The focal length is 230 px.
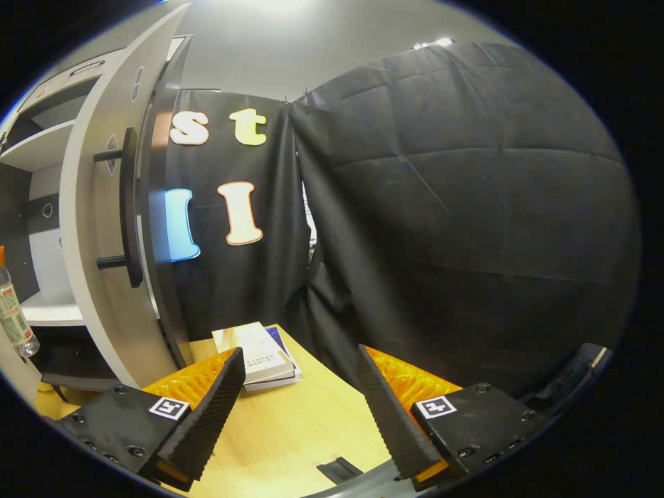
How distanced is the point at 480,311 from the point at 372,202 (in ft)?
1.74

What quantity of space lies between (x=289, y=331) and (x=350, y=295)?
1.467ft

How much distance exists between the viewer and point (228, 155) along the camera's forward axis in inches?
33.75

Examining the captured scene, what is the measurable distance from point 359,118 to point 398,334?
919 millimetres

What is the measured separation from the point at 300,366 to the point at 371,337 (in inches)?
12.60

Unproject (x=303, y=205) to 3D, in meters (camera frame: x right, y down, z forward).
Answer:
(-0.136, -0.241, 1.086)

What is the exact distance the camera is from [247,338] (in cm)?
60.1

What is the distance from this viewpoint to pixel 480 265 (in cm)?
52.9

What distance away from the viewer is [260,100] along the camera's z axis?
0.96 m

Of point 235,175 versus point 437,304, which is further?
point 235,175

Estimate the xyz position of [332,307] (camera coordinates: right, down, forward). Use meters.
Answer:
(0.008, 0.305, 1.005)

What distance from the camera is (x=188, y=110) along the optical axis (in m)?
0.68

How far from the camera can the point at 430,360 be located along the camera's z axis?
2.172ft

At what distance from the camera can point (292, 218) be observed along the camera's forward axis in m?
1.06

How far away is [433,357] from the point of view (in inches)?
25.89

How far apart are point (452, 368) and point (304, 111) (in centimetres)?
142.3

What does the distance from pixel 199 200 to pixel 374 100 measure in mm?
805

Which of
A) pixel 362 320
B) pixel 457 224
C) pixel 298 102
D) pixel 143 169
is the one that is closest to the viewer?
pixel 143 169

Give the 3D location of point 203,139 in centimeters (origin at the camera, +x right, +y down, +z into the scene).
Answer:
(-53.6, -55.7, 76.1)

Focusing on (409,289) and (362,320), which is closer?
(409,289)

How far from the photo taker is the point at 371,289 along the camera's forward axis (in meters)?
0.82

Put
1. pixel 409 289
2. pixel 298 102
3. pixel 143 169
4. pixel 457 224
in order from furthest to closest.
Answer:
pixel 298 102 → pixel 409 289 → pixel 457 224 → pixel 143 169

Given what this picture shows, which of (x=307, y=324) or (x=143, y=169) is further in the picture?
(x=307, y=324)
